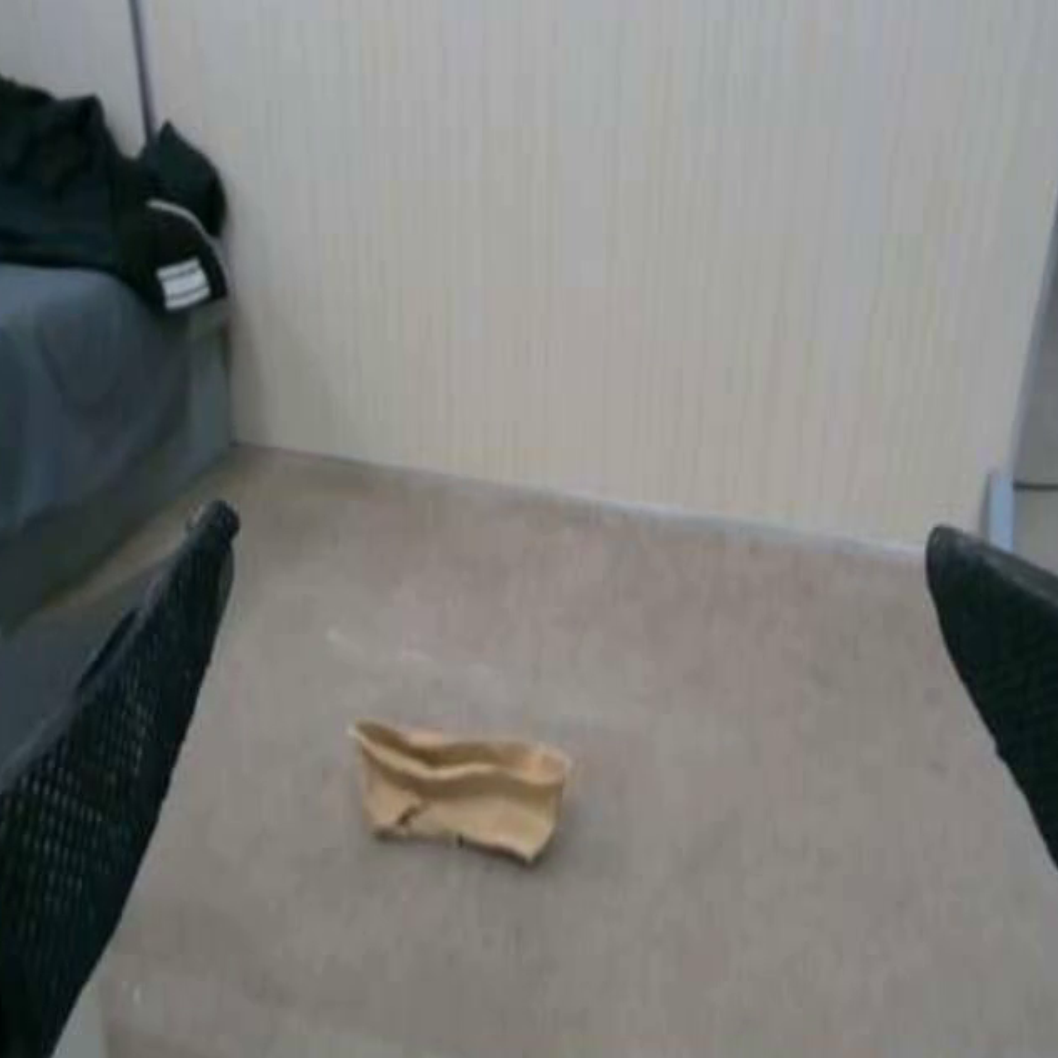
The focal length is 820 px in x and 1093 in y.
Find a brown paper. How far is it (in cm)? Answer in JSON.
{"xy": [431, 786], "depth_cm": 74.1}
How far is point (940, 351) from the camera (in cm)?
110.6
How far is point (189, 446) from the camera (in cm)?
129.3
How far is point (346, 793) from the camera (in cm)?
79.9
